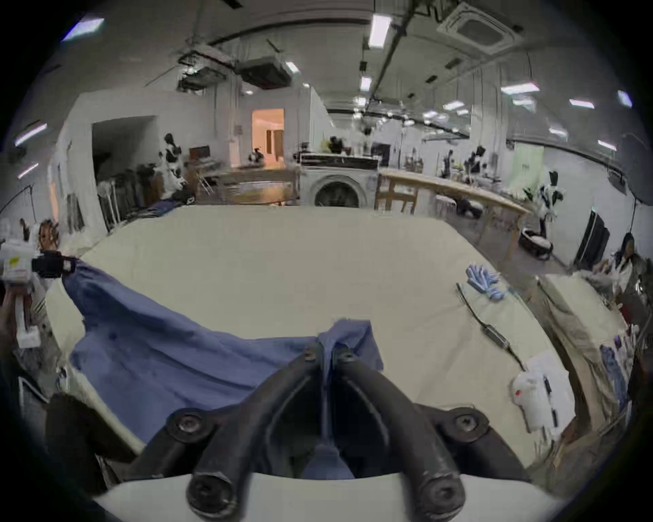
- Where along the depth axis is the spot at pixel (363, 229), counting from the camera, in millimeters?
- 787 mm.
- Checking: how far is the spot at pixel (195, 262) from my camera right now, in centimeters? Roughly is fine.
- 51 cm.
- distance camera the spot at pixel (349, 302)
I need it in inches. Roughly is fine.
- 16 in.
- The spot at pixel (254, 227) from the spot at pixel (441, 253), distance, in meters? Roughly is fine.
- 0.76 m.
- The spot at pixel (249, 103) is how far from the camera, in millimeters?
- 4583 mm.
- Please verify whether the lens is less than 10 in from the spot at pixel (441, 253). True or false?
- False.
